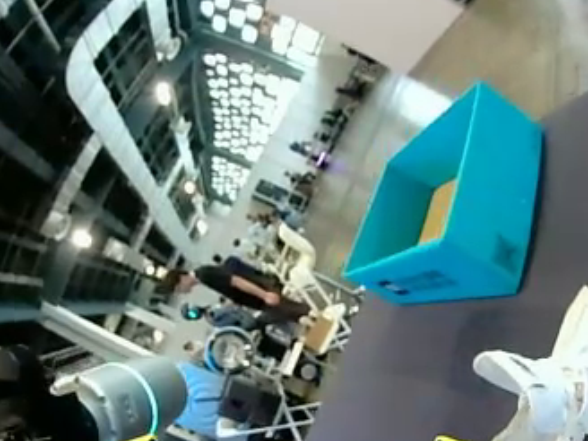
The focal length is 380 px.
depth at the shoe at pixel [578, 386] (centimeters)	20
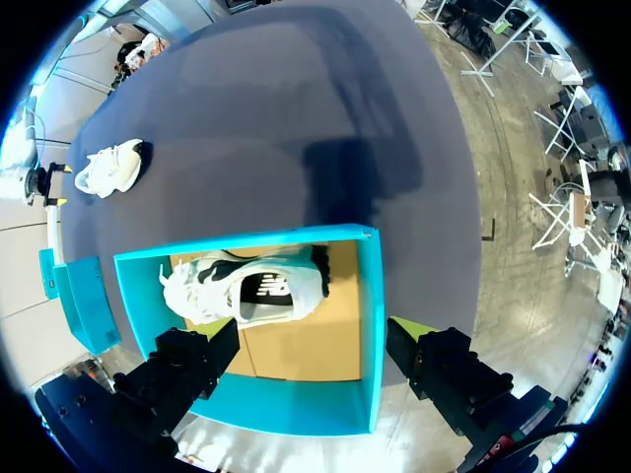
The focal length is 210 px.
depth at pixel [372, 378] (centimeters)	20
